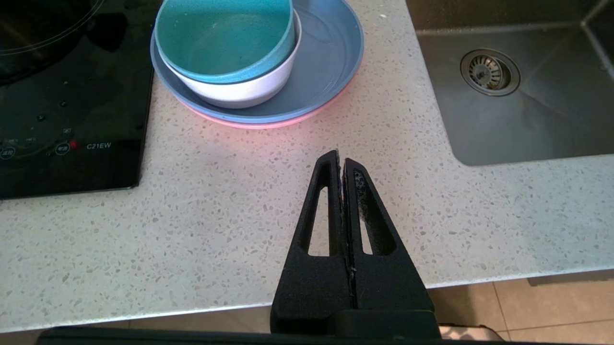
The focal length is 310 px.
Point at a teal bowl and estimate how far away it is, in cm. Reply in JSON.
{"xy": [224, 39], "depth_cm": 30.4}
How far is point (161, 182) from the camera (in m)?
0.277
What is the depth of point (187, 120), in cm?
30.3
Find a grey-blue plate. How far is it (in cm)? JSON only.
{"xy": [329, 55], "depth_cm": 32.8}
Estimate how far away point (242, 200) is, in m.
0.272
